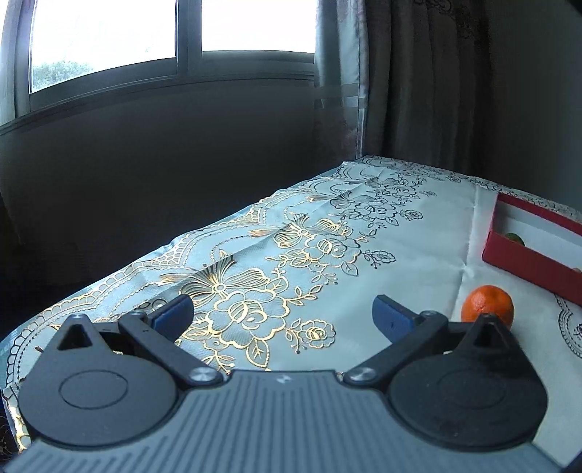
**Pixel 303,103 is how far from the camera in centimeters?**
About 76.0 centimeters from the camera.

**So how far away from us is pixel 257,194 in this picture in centimeters?**
81.3 centimeters or so.

**How far into the scene is pixel 139,181, counting from the camera in centimeters?**
65.6 centimeters, roughly.

**Is pixel 236,41 less than 90 centimeters out from the lens?**
Yep.

